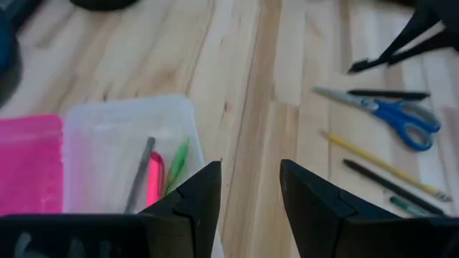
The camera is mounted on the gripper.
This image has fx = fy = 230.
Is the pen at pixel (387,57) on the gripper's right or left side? Easy: right.
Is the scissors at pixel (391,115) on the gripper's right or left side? Easy: right.
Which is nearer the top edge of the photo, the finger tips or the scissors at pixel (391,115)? The scissors at pixel (391,115) is nearer the top of the photo than the finger tips.
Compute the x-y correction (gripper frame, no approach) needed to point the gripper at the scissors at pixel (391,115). It's 22 centimetres to the right and 4 centimetres down in the gripper's frame.
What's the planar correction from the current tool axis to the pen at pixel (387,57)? The alignment correction needed for the pen at pixel (387,57) in the tool frame is 18 centimetres to the right and 4 centimetres up.
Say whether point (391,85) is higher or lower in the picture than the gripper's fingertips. In the picture, point (391,85) appears higher than the gripper's fingertips.
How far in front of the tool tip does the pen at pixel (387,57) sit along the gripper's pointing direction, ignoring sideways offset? Still 21 centimetres.
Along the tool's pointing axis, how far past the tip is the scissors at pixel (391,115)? About 23 centimetres along the axis.
